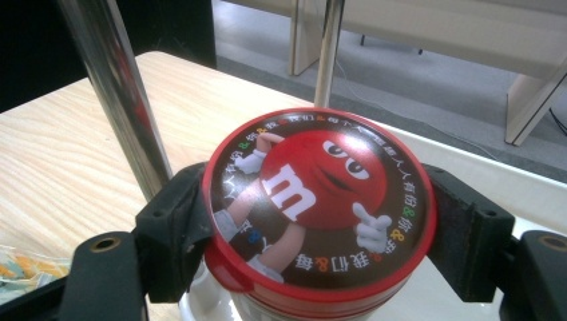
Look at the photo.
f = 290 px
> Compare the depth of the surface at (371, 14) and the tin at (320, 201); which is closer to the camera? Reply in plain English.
That's the tin at (320, 201).
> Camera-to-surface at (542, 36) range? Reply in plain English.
About 45.6 in.
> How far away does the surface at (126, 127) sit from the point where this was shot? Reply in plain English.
It's about 3.3 in away.
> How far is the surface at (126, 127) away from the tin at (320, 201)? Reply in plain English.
Around 2.4 in, point to point.
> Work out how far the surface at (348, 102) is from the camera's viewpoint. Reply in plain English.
Close to 63.5 in.
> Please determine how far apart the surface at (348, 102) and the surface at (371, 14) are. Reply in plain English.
approx 17.7 in
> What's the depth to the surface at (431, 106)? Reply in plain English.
I'd estimate 63.7 in.
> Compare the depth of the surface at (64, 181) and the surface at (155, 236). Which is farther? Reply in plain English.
It's the surface at (64, 181).
